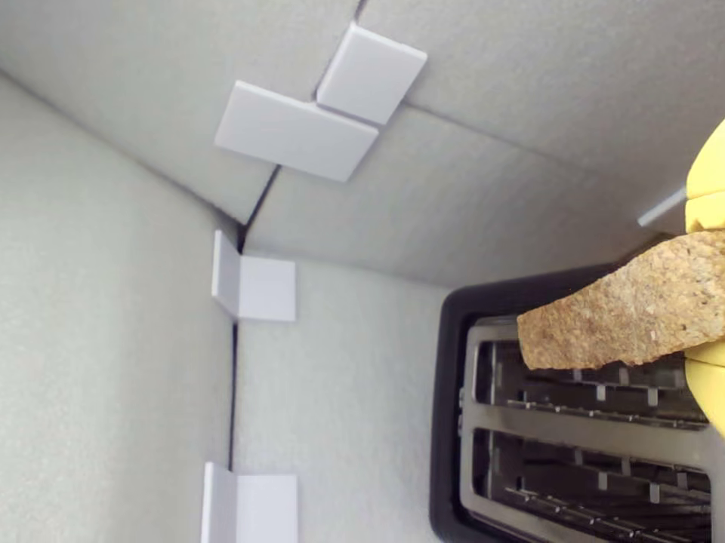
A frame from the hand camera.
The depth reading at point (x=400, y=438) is 21in.
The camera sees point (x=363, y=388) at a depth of 22in.
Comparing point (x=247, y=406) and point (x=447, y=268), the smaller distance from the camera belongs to point (x=247, y=406).
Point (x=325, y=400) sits 21in from the camera.
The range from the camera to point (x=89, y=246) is 16in.
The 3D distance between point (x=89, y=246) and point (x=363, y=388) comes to 11in.
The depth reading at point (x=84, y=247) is 16in.
